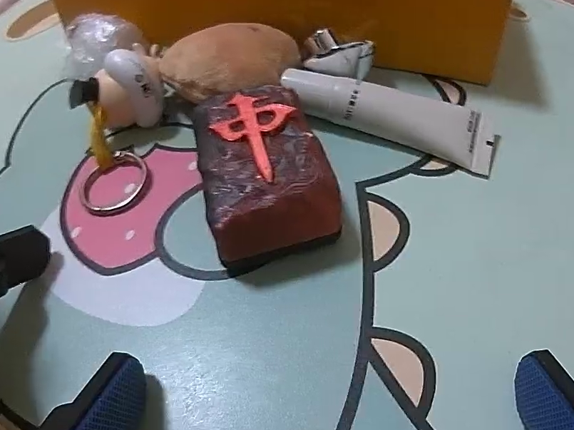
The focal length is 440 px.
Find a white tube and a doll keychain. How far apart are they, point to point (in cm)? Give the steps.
White tube: at (388, 116), depth ≈ 15.7 cm
Doll keychain: at (125, 88), depth ≈ 15.3 cm
Gap in the image plane ≈ 10.3 cm
Depth gap = 15.7 - 15.3 = 0.4 cm
Total distance = √(gap in the image plane² + depth gap²) = √(10.3² + 0.4²) = 10.3 cm
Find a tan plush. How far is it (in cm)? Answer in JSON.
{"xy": [228, 59], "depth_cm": 15.4}
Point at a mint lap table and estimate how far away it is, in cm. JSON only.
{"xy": [545, 244], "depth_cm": 13.9}
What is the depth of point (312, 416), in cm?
10.7
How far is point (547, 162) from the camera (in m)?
0.162
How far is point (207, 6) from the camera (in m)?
0.182
